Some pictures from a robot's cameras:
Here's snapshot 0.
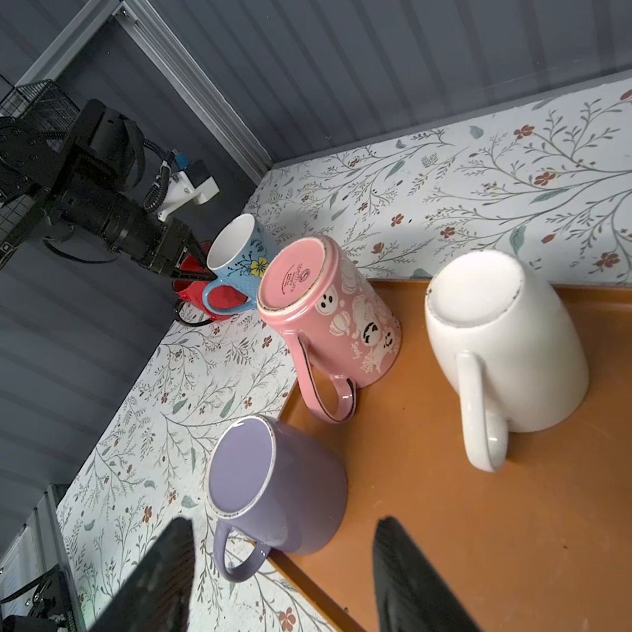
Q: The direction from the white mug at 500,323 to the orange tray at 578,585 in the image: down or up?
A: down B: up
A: A: down
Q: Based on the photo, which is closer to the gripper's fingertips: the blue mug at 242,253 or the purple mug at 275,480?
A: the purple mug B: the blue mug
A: A: the purple mug
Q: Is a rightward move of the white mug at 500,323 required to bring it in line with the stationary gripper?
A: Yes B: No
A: B: No
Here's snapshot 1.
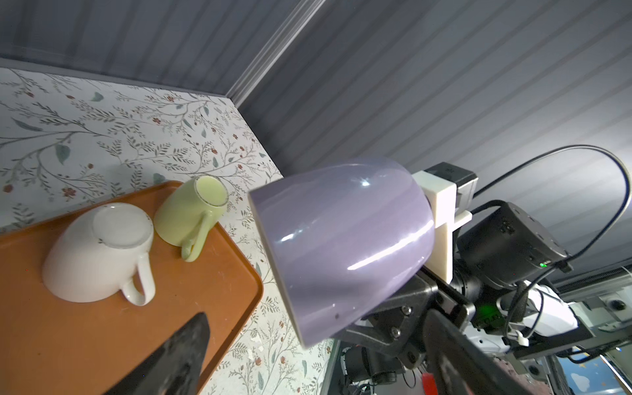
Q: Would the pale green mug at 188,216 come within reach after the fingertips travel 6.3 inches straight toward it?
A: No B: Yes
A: A: No
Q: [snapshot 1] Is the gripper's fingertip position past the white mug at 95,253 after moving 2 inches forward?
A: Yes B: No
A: B: No
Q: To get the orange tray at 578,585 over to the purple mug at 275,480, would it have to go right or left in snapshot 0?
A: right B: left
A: B: left
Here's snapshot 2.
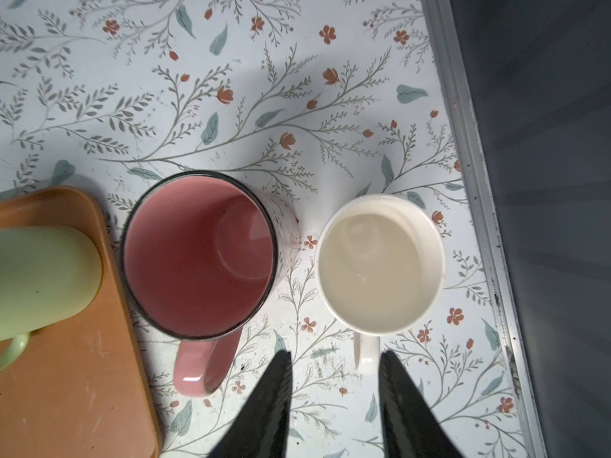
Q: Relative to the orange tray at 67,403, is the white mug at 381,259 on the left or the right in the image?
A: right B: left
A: A: right
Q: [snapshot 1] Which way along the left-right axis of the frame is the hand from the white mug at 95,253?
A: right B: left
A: A: right
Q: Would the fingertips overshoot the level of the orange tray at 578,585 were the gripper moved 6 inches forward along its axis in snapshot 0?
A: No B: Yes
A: B: Yes
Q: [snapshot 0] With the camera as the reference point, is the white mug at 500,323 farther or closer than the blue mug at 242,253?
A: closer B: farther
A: A: closer
